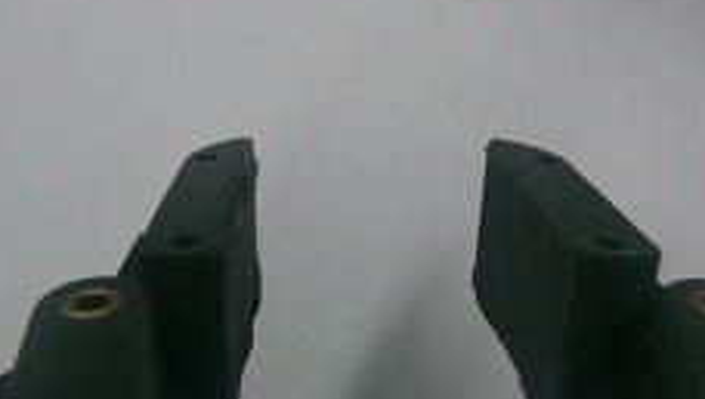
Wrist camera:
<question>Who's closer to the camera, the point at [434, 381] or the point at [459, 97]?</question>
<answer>The point at [434, 381]</answer>
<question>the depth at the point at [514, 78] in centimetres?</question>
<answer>About 16.5 cm</answer>
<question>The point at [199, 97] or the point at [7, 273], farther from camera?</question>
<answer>The point at [199, 97]</answer>
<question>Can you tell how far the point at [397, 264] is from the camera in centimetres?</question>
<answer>About 14.0 cm</answer>
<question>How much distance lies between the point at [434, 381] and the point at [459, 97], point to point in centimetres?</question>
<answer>About 7.1 cm</answer>
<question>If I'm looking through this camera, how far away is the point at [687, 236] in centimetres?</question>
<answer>About 13.7 cm</answer>
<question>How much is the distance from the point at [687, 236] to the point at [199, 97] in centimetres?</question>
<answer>About 11.8 cm</answer>
